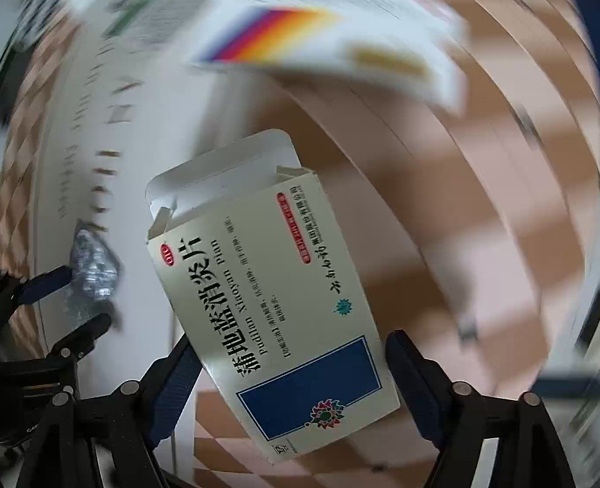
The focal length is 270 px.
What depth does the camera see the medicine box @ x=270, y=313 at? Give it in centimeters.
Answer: About 9.4cm.
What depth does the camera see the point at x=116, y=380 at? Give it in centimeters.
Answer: About 19.1cm.
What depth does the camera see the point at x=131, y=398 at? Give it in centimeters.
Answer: About 6.0cm.
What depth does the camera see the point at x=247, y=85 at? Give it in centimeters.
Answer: About 12.6cm.
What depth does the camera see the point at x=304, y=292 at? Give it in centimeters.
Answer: About 9.7cm.
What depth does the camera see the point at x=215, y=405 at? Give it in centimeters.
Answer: About 15.7cm.
